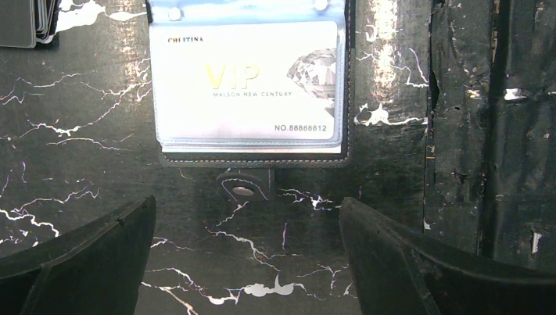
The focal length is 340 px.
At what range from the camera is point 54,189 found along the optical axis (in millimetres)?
196

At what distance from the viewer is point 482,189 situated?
18.3 centimetres

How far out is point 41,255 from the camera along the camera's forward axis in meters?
0.076

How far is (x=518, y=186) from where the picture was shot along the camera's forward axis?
178mm

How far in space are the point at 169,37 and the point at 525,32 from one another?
0.168 meters

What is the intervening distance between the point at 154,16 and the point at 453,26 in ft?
0.486

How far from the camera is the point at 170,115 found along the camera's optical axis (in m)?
0.171

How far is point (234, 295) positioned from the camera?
0.650 ft

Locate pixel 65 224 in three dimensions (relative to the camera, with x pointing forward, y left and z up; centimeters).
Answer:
(20.0, 13.3, -4.2)

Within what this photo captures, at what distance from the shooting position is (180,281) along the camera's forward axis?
0.655 ft

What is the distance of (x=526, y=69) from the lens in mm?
168

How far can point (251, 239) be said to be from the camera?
191 mm

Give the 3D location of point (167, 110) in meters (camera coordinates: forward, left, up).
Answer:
(0.171, 0.057, 0.024)

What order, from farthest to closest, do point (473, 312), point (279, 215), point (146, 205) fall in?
point (279, 215) > point (146, 205) > point (473, 312)

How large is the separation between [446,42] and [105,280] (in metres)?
0.182

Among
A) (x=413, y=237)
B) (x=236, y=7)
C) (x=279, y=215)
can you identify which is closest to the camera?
(x=413, y=237)

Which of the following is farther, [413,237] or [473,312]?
[413,237]

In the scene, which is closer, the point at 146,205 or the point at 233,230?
the point at 146,205

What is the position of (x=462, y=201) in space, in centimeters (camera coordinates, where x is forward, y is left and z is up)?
(18.7, -9.8, -2.3)

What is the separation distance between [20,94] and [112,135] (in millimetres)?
62

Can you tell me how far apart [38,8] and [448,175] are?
236 mm

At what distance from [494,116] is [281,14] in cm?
11.6

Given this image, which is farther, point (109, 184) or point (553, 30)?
point (109, 184)
